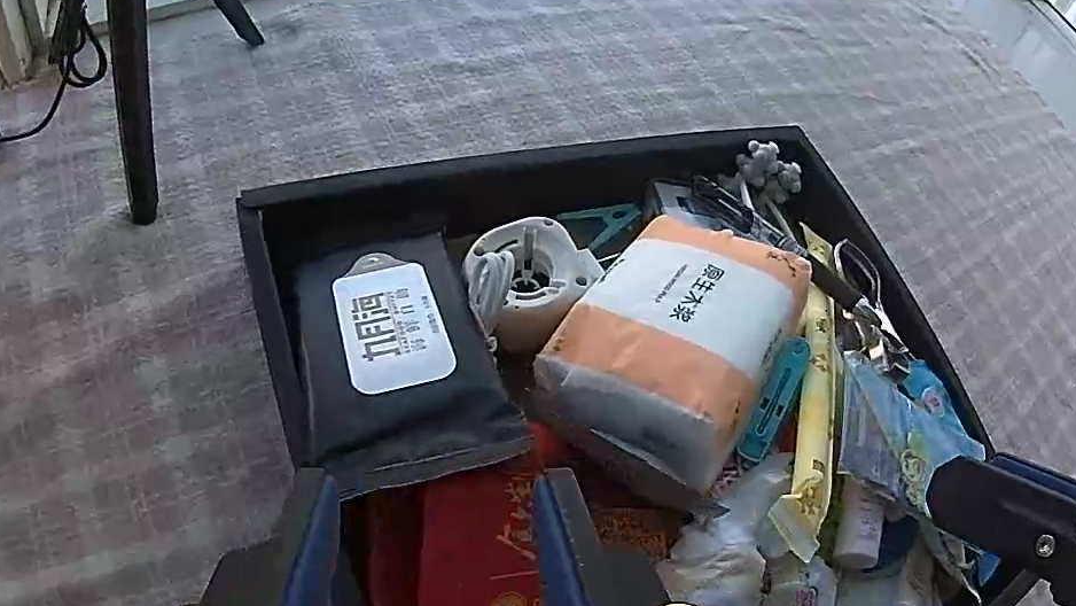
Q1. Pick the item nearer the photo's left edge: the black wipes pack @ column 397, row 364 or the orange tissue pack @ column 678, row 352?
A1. the black wipes pack

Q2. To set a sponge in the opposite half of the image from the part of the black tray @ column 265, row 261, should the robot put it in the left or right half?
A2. right

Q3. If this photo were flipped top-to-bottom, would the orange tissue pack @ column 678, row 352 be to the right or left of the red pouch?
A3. right

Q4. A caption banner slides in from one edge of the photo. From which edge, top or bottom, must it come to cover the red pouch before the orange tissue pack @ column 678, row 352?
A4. bottom

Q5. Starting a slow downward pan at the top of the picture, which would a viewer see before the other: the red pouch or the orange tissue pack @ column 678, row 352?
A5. the orange tissue pack

